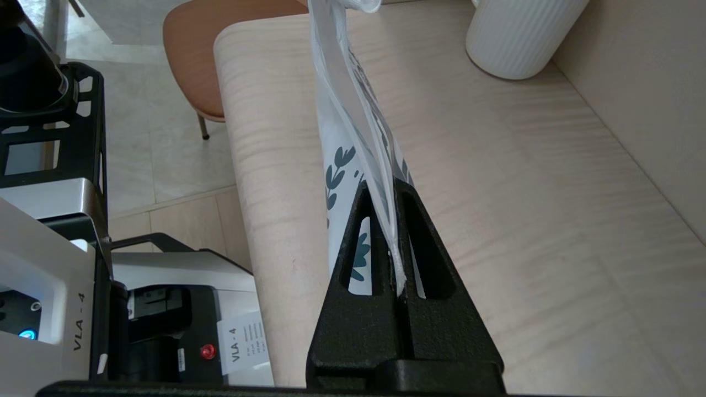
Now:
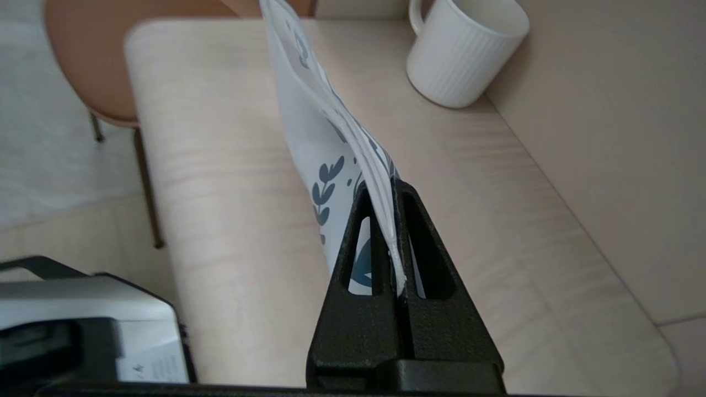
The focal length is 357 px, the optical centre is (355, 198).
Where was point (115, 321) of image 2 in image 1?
[214, 289]
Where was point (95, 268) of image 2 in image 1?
[201, 245]
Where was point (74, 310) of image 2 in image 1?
[185, 277]
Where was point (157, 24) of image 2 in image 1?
[237, 26]
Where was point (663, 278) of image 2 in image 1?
out of view
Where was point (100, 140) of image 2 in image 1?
[206, 138]
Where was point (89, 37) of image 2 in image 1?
[194, 47]
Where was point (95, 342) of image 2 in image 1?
[200, 306]
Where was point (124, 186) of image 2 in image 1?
[224, 177]
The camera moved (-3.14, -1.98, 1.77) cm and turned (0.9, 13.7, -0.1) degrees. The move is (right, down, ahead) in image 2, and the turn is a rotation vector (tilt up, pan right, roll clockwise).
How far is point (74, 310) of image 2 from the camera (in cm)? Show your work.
Same point in image 1: (185, 277)
Lens distortion: small
Corrected for the turn = (185, 277) rotated by (-0.9, -13.7, 0.1) degrees = (63, 296)
Parallax in y = 296 − 310 = -14 px
Pixels from centre = 296 − 198 = 98 px
Depth = (focal length × move down − pixels from centre × move ahead) ÷ parallax = (357 × (-1.98) − 98 × 1.77) ÷ (-14) = (-706.86 − 173.46) ÷ (-14) = -880.32 ÷ (-14) = 62.9 cm
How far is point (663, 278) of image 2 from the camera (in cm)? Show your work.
Same point in image 1: out of view, so can't triangulate
Depth by eye ≈ 30.0 cm
